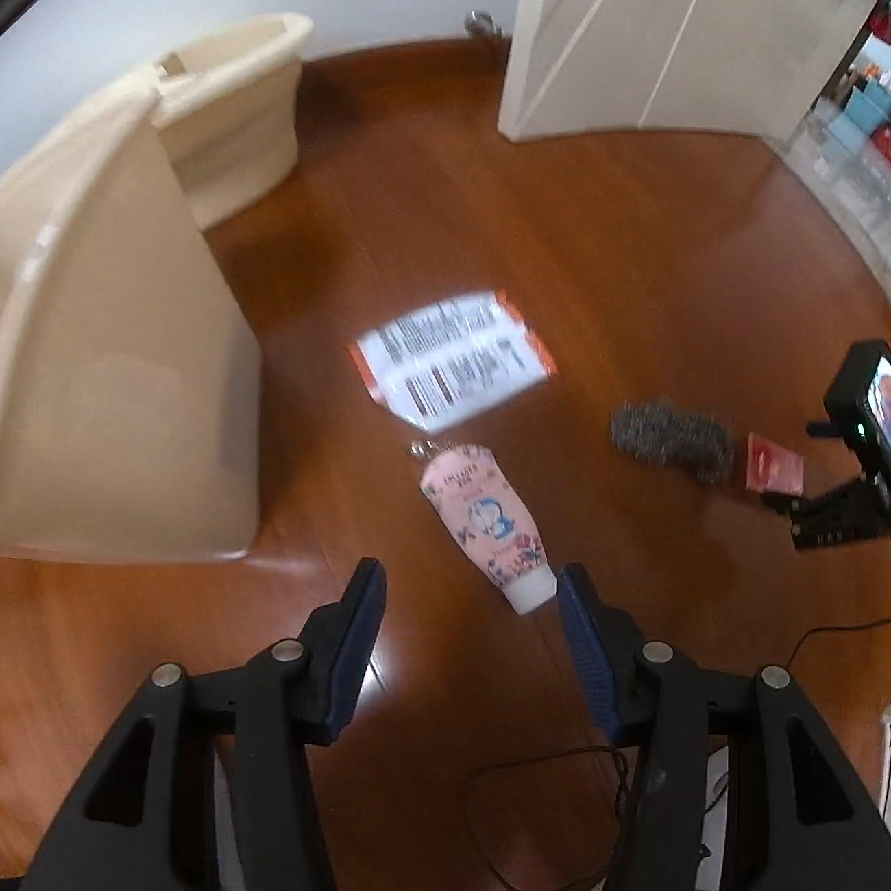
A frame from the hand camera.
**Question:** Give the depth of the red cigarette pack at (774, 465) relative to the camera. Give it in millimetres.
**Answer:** 334 millimetres.

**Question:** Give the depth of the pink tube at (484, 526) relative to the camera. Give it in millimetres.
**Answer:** 286 millimetres.

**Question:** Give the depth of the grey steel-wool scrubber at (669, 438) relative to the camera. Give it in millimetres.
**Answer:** 336 millimetres.

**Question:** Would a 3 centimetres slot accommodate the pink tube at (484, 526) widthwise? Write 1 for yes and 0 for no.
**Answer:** 0

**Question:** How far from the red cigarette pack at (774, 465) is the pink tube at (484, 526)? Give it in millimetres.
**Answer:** 300 millimetres.

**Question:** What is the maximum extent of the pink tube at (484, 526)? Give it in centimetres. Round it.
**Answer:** 14 centimetres.

